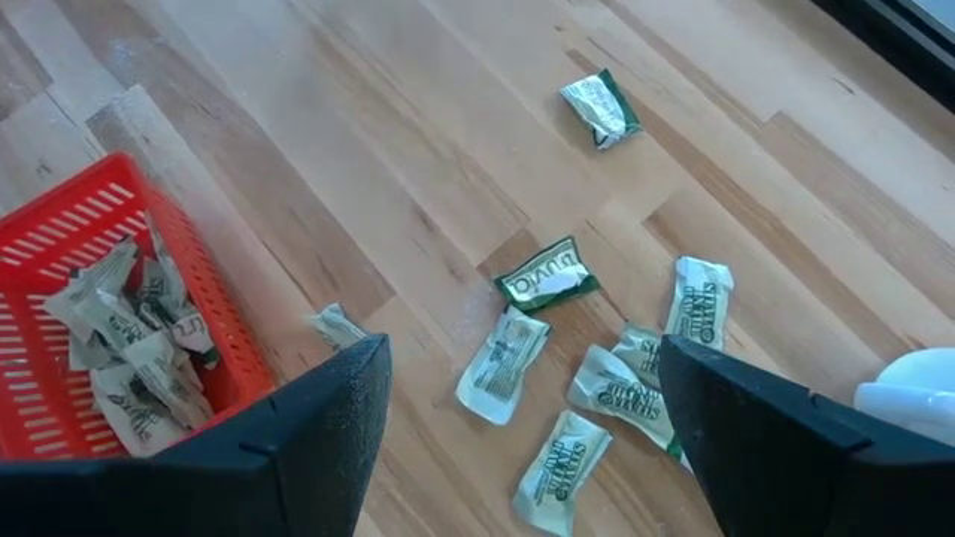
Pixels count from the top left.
Jaw opening for the pale green sachet seen at x=552, y=278? Tell me briefly.
Answer: To grasp the pale green sachet seen at x=552, y=278, the gripper must open about 1.1 inches.
